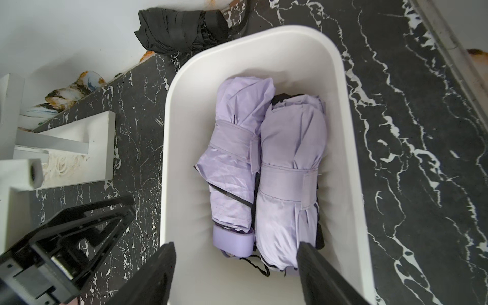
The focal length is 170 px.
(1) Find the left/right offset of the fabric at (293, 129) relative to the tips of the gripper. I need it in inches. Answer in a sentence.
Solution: The lateral move that lines the hand up with the fabric at (293, 129) is 1.9 in to the right.
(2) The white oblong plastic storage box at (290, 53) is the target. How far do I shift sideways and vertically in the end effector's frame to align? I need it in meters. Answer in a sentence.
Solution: The in-plane displacement from the gripper axis to the white oblong plastic storage box at (290, 53) amounts to 0.051 m to the right and 0.096 m up.
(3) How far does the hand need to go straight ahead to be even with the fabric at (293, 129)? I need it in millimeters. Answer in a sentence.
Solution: Only counting the approach direction, the fabric at (293, 129) is forward of the fingertip plane by 79 mm.
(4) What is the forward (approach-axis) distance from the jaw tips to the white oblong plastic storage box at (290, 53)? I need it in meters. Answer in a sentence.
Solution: Moving straight along its axis, the tool tip reaches the level of the white oblong plastic storage box at (290, 53) after 0.127 m.
